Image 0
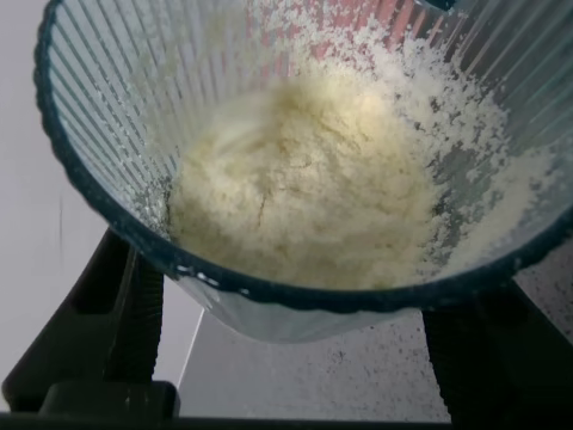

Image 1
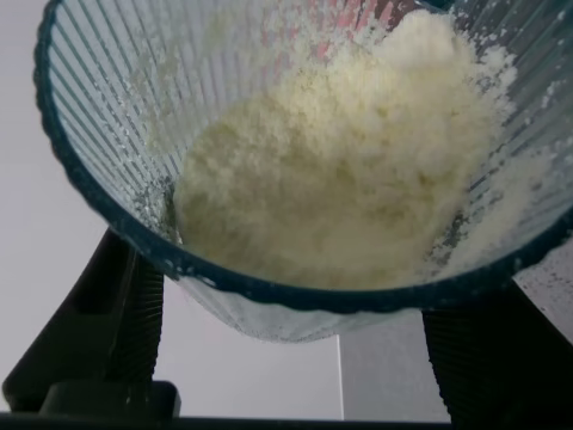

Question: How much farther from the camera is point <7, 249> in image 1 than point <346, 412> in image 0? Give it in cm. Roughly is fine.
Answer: 9

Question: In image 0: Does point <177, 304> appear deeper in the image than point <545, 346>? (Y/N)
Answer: Y

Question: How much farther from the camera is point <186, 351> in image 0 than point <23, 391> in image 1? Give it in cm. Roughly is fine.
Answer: 66

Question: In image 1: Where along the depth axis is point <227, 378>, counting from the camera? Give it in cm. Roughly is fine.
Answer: 64

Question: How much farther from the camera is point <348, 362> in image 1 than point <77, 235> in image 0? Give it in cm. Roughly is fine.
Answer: 22

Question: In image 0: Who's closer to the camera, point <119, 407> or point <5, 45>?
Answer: point <119, 407>

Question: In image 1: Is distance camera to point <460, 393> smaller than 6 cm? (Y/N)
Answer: N

